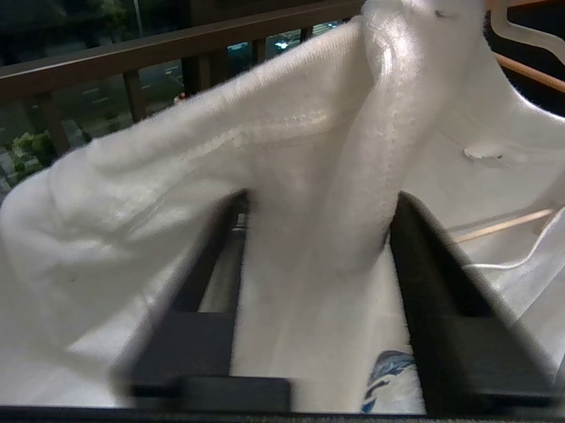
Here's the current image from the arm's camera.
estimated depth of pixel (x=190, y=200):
12.7 cm
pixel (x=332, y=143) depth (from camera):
12.4 cm
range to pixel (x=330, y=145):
12.4 cm
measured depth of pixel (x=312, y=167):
12.6 cm
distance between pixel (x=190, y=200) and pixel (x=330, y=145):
4.9 cm
